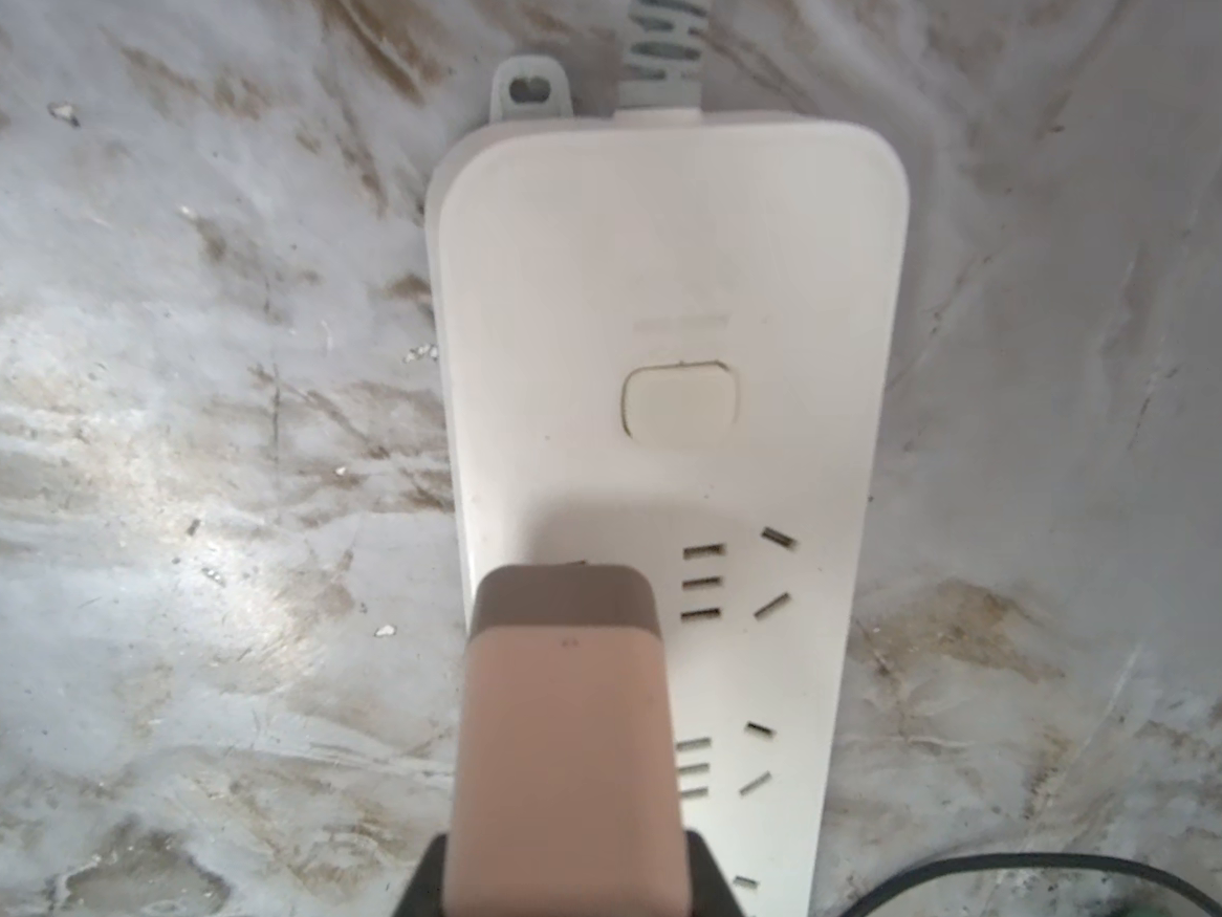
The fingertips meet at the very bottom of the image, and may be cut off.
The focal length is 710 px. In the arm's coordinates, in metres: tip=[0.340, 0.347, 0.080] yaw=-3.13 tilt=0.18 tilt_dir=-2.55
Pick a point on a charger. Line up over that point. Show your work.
Charger: pixel (563, 717)
Spot straight below the gripper: (525, 600)
Gap right in the image ≈ -0.002 m
Gap up in the image ≈ 0.028 m (measured in the arm's xy plane; from this camera angle, the point appears below the landing spot)
Image right, in the arm's axes = (cos(yaw), sin(yaw)) = (cos(-3.13), sin(-3.13)) = (-1.000, -0.012)
Image up, in the arm's axes = (-sin(yaw), cos(yaw)) = (0.012, -1.000)
Move = gap right × image right + gap up × image up = -0.002 × (-1.000, -0.012) + 0.028 × (0.012, -1.000) = (0.002, -0.028) m
New position = tip + move = (0.340, 0.347) + (0.002, -0.028) = (0.342, 0.319) m
Length of the move = √(0.002² + (-0.028)²) = 0.028 m
Lined up already (within 0.02 m)? 0.028 ≥ 0.02, so no
